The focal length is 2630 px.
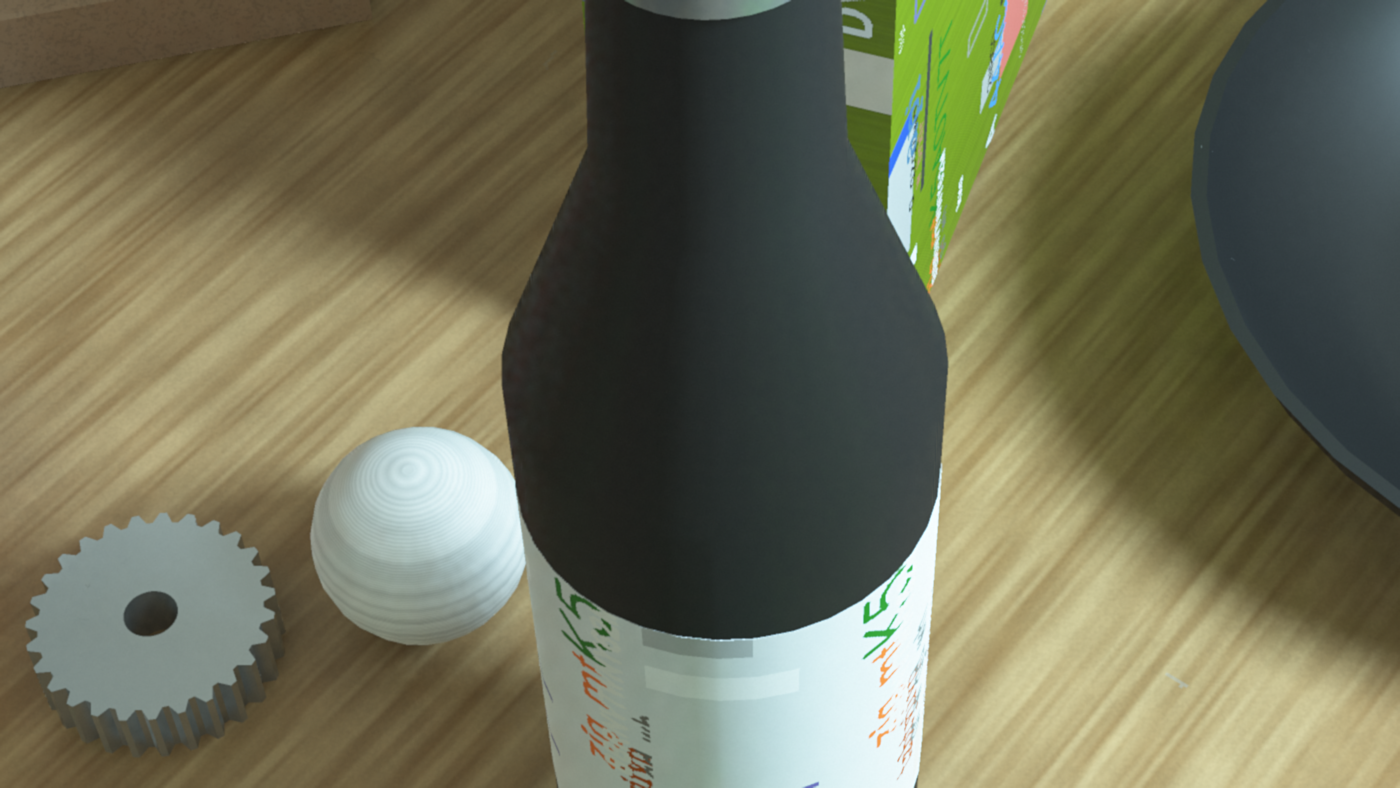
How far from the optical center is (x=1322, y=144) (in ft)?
1.767

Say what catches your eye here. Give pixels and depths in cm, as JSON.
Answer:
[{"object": "gear", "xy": [167, 668], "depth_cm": 47.3}]

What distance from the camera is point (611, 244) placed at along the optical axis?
317mm

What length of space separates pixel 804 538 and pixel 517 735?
0.506ft

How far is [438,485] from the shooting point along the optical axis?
0.464 metres

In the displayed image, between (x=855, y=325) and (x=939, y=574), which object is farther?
(x=939, y=574)

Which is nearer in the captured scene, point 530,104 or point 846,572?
point 846,572

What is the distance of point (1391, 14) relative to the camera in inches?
21.62

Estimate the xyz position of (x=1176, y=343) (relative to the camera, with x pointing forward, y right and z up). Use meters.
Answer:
(0.530, 0.096, 0.010)

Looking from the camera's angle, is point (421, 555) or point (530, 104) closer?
point (421, 555)

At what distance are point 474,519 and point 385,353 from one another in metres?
0.079

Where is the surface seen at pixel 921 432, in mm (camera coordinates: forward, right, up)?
(341, 29, -5)

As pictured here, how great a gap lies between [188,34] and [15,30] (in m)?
0.037

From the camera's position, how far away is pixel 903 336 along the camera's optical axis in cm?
33.5

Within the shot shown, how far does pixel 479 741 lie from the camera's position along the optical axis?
47.6cm

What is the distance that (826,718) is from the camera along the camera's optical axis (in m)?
0.373

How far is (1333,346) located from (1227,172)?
0.131ft

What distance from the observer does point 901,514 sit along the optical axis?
1.141ft
